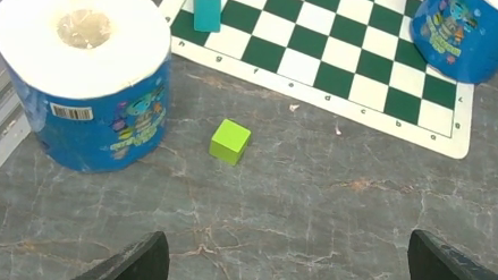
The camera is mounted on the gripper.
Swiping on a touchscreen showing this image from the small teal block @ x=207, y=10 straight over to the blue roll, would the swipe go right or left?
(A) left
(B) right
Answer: A
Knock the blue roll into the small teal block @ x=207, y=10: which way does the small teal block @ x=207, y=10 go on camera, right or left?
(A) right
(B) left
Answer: A
